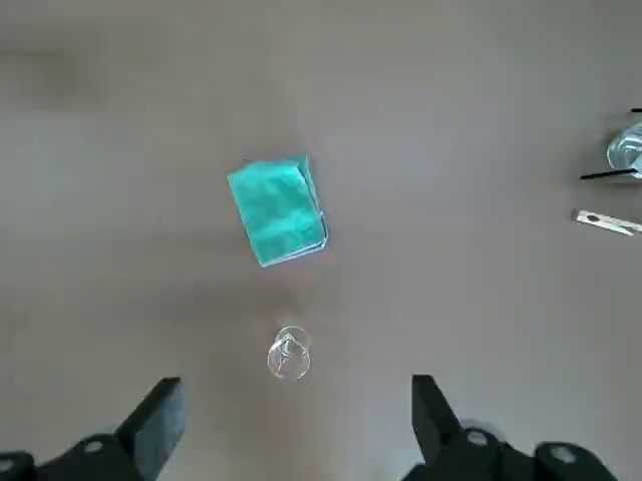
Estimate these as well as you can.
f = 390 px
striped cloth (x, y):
Not found.
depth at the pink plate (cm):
Not in view.
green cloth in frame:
Yes.
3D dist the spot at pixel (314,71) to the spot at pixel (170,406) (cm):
50.9
